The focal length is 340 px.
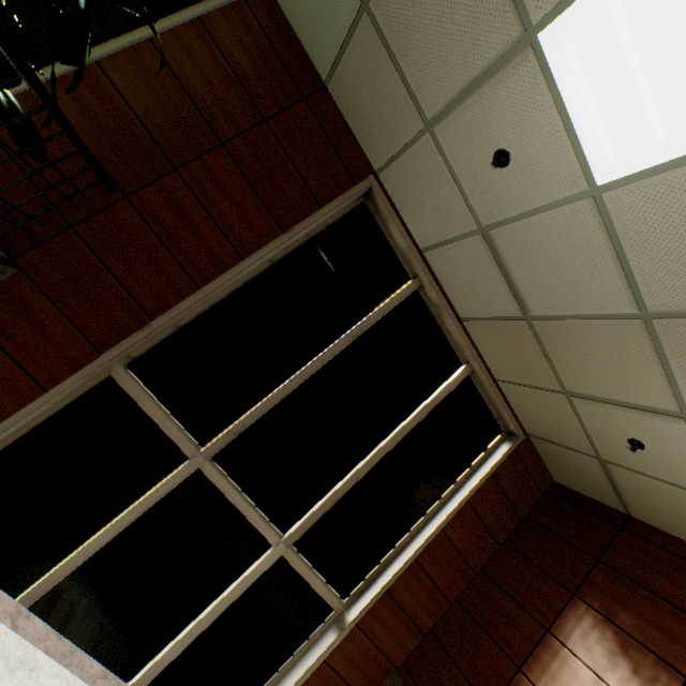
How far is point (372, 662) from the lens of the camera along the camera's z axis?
4.16 metres

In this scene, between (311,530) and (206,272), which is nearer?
(206,272)

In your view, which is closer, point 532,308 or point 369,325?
point 532,308

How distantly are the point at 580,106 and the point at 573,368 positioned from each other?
2293 mm

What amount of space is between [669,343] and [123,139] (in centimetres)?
465

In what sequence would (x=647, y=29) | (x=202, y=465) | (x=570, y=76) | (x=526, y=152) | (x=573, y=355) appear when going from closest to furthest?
(x=647, y=29)
(x=570, y=76)
(x=526, y=152)
(x=573, y=355)
(x=202, y=465)

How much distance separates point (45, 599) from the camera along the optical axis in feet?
10.2

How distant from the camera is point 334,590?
4125 mm

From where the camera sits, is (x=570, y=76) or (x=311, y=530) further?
(x=311, y=530)

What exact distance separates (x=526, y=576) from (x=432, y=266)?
13.3 ft

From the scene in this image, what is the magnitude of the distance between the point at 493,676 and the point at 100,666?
3931 mm

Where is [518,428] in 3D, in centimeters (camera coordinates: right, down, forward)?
(244, 119, 478)

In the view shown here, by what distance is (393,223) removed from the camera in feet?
12.9

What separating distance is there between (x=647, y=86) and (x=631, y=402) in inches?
98.5

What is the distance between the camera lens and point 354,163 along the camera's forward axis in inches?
147

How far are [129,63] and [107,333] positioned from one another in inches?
92.2

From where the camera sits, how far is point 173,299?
10.4 ft

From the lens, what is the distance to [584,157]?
7.13 ft

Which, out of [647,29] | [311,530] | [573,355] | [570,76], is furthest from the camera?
[311,530]

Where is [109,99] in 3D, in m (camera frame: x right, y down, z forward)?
(-1.99, -2.08, 2.93)

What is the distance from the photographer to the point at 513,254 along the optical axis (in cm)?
306

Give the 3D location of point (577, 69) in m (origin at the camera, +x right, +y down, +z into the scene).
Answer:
(1.31, -1.53, 1.92)

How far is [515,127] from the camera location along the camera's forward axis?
2.37 metres
